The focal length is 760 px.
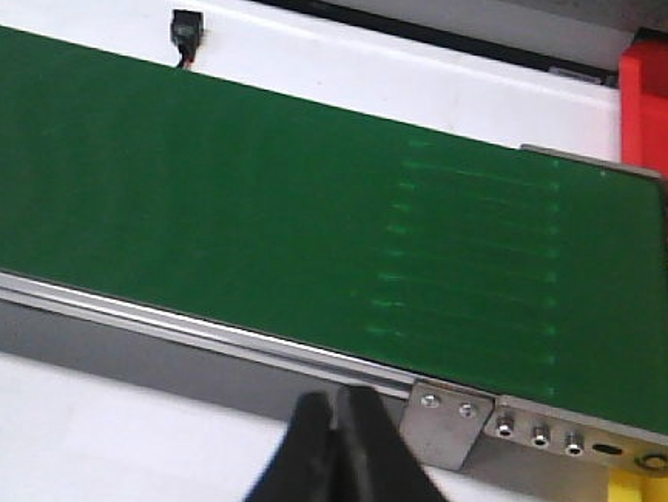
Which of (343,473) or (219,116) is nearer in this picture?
(343,473)

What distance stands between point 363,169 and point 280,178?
0.042 metres

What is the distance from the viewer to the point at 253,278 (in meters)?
0.329

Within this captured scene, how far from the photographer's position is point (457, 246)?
35.3 centimetres

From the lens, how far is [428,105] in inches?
20.40

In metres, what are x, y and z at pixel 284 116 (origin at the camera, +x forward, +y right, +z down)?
(0.393, -0.026, -0.070)

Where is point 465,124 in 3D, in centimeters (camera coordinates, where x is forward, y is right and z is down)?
(51.1, 8.8, -8.5)

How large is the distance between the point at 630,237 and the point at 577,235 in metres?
0.026

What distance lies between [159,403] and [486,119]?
0.954 ft

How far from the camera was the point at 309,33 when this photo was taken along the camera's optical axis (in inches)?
21.80

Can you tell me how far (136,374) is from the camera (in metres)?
0.363

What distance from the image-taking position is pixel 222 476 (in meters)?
0.346

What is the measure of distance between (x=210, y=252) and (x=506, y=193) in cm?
14.9

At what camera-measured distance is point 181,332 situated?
1.042ft

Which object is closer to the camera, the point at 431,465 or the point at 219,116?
the point at 431,465

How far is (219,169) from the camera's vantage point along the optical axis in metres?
0.367

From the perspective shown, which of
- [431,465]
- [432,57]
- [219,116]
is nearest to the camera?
[431,465]

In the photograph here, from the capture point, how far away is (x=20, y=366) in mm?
368

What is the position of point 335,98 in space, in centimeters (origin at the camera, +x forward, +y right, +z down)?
(51.4, 0.1, -10.4)

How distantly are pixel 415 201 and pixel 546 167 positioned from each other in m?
0.076

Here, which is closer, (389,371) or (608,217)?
(389,371)

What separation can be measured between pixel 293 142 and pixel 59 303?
137 millimetres

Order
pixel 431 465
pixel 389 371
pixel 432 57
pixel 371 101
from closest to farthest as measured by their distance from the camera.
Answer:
pixel 389 371
pixel 431 465
pixel 371 101
pixel 432 57
